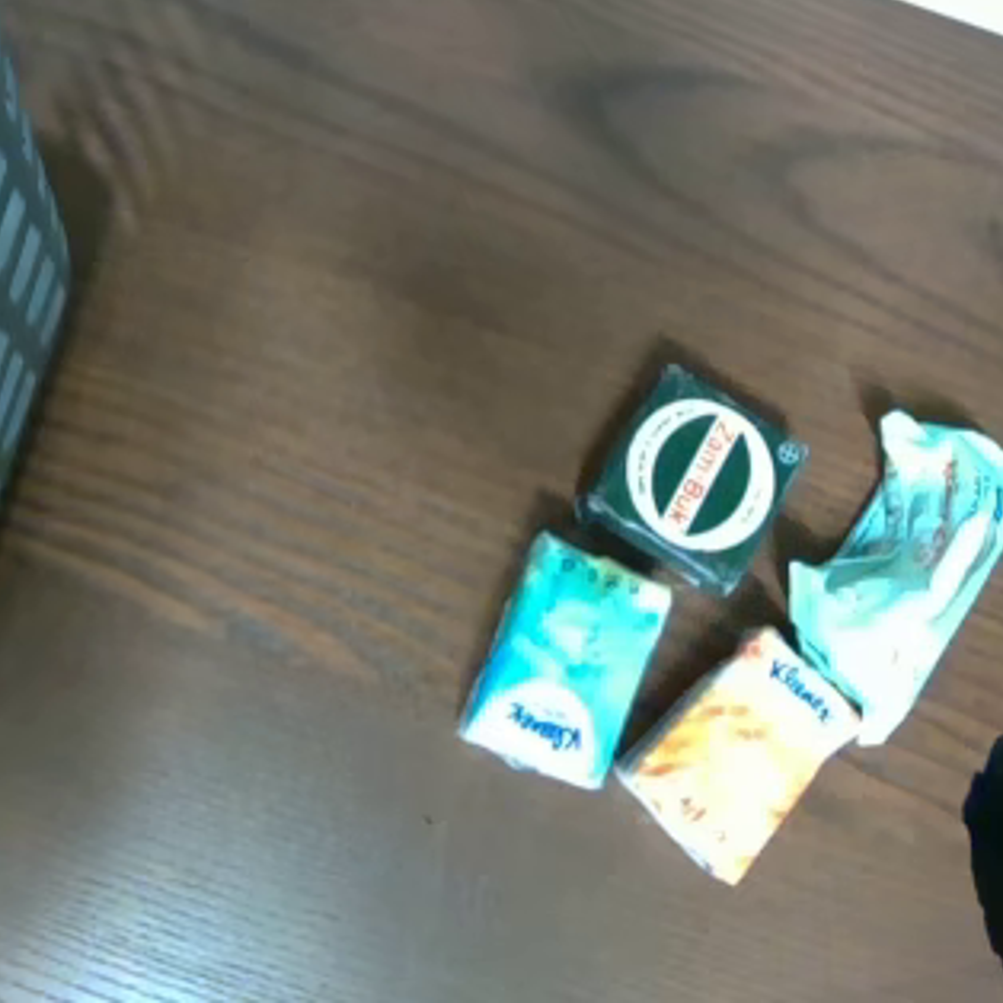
A tight bounding box around the mint packet seen at [586, 614] must grow to also include the soft green-and-white packet seen at [876, 605]. Which side edge has to be pushed outward, the right or left one?
=> right
Measuring sideways from the yellow snack bag seen at [726, 761], which edge of the frame, left or right, could a ruler reach only in the longest distance?
=> left
Between the soft green-and-white packet seen at [876, 605] and the mint packet seen at [586, 614], which has the larger pixel column number, counting from the image's left edge: the soft green-and-white packet seen at [876, 605] or the mint packet seen at [586, 614]?
=> the soft green-and-white packet
